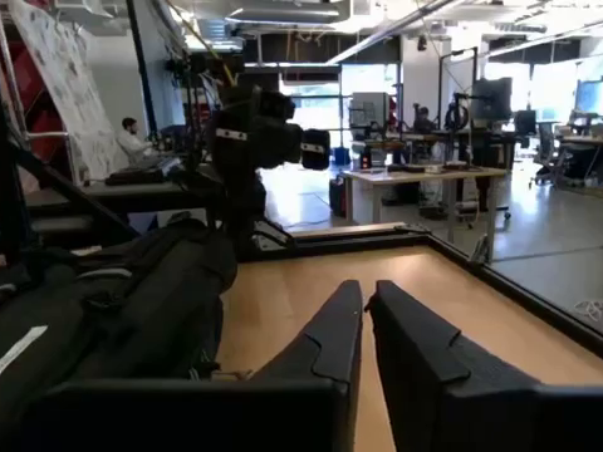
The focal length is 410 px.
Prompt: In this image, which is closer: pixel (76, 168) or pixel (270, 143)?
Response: pixel (270, 143)

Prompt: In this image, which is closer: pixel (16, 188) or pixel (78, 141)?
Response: pixel (16, 188)

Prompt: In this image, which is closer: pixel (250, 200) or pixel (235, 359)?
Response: pixel (235, 359)

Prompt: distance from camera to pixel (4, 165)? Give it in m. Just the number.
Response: 0.597

